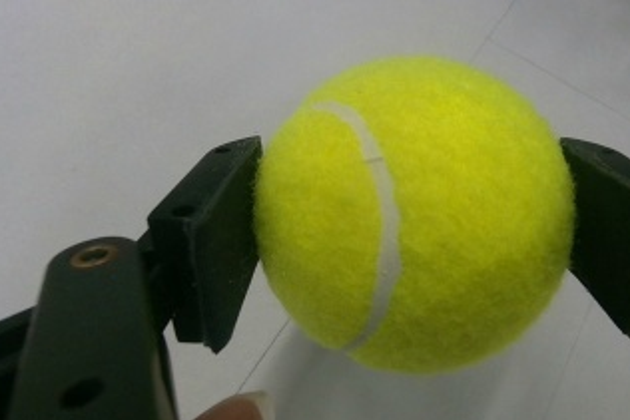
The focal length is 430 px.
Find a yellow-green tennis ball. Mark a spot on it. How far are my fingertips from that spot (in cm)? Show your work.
Where the fingertips would meet: pixel (400, 186), depth ~ 10.8 cm
Yellow-green tennis ball: pixel (413, 200), depth ~ 8.0 cm
Ahead = object depth - fingertip depth = 8.0 - 10.8 = -2.8 cm
Right of the fingertips ~ 0.1 cm
Down from the fingertips ~ 0.4 cm
Total distance = sqrt(ahead**2 + right**2 + down**2) = sqrt((-2.8)**2 + 0.1**2 + 0.4**2) = 2.8 cm
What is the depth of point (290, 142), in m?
0.091
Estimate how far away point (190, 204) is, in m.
0.078
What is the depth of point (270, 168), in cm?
9.4
